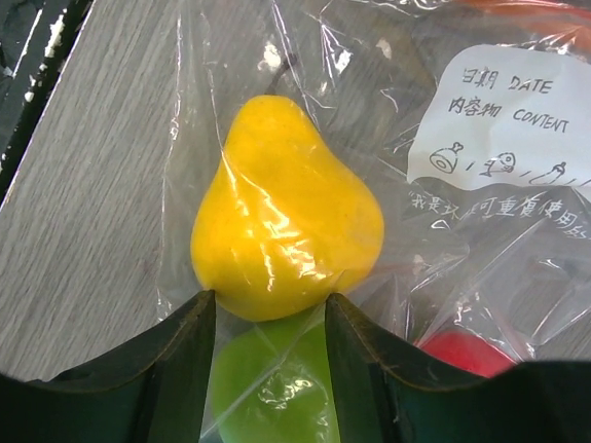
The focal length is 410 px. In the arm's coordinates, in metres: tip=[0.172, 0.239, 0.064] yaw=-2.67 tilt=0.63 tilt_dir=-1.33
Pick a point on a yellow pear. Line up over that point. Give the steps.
Yellow pear: pixel (286, 206)
Spot straight below the gripper: (269, 299)
Error right in the image ≈ 0.005 m
Error up in the image ≈ 0.036 m
Image right, in the arm's axes = (cos(yaw), sin(yaw)) = (cos(-2.67), sin(-2.67)) = (-0.891, -0.454)
Image up, in the arm's axes = (-sin(yaw), cos(yaw)) = (0.454, -0.891)
Move = error right × image right + error up × image up = 0.005 × (-0.891, -0.454) + 0.036 × (0.454, -0.891) = (0.012, -0.034) m
Goal = tip + move = (0.172, 0.239) + (0.012, -0.034) = (0.184, 0.205) m
Length of the move = √(0.012² + (-0.034)²) = 0.036 m
Lined up before moving (within 0.02 m)? 0.036 ≥ 0.02, so no
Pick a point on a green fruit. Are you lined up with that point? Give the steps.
Green fruit: pixel (270, 401)
Spot straight below the gripper: (269, 299)
Error right in the image ≈ -0.002 m
Error up in the image ≈ -0.036 m
Image right, in the arm's axes = (cos(yaw), sin(yaw)) = (cos(-2.67), sin(-2.67)) = (-0.891, -0.454)
Image up, in the arm's axes = (-sin(yaw), cos(yaw)) = (0.454, -0.891)
Move = error right × image right + error up × image up = -0.002 × (-0.891, -0.454) + (-0.036) × (0.454, -0.891) = (-0.015, 0.033) m
Goal = tip + move = (0.172, 0.239) + (-0.015, 0.033) = (0.157, 0.272) m
Length of the move = √((-0.015)² + 0.033²) = 0.036 m
Lined up (within 0.02 m)? 0.036 ≥ 0.02, so no
